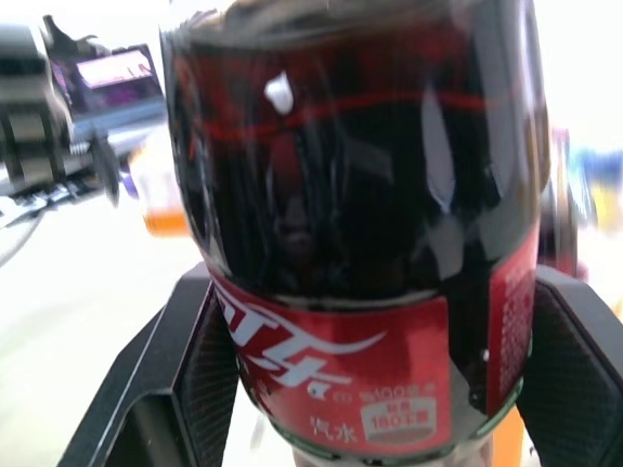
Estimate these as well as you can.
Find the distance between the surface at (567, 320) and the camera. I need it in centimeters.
7 cm

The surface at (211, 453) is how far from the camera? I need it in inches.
3 in

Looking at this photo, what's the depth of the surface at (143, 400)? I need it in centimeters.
6 cm

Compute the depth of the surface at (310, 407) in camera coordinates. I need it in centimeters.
6 cm

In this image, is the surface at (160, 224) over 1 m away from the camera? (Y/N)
N

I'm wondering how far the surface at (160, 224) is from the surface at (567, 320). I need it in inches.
20 in

